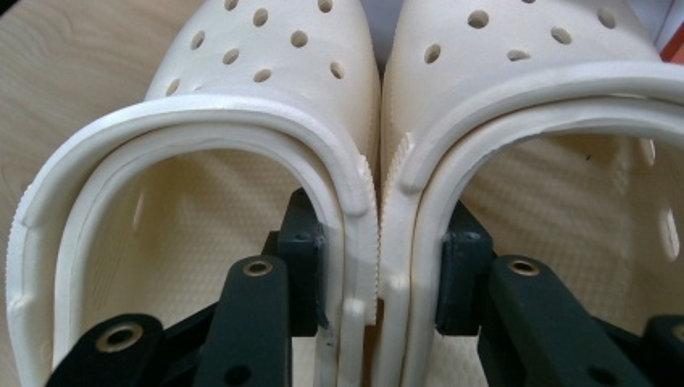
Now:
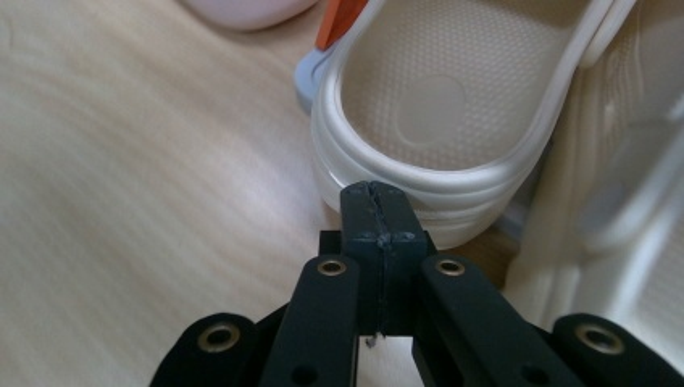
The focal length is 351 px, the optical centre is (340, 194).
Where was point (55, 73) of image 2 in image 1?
[109, 45]
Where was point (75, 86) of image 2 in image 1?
[125, 51]
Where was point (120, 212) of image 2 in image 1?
hidden
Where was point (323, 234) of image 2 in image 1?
on the gripper
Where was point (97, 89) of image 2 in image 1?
[141, 51]
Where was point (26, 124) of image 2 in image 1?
[100, 83]
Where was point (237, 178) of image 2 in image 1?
hidden
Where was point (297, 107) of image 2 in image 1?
hidden
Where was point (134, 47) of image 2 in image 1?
[160, 16]
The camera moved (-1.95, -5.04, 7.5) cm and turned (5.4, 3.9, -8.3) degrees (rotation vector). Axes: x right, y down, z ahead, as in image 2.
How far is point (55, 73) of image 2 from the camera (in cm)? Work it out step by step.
In image 1: (109, 45)
Lens distortion: small
Corrected for the turn = (109, 45) rotated by (-5.4, -3.9, 8.3) degrees = (106, 44)
Disparity in x = 106 - 55 = 51 px
Pixels from centre = 106 - 340 = -234 px
Depth = (focal length * move right - pixels from centre * move ahead) / disparity = (351 * (-1.95) - (-234) * 7.5) / 51 = (-684.45 - (-1755)) / 51 = 1070.55 / 51 = 21.0 cm
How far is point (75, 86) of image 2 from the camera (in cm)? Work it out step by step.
In image 1: (125, 51)
Lens distortion: small
Corrected for the turn = (125, 51) rotated by (-5.4, -3.9, 8.3) degrees = (121, 52)
Disparity in x = 121 - 75 = 46 px
Pixels from centre = 121 - 340 = -219 px
Depth = (focal length * move right - pixels from centre * move ahead) / disparity = (351 * (-1.95) - (-219) * 7.5) / 46 = (-684.45 - (-1642.5)) / 46 = 958.05 / 46 = 20.8 cm
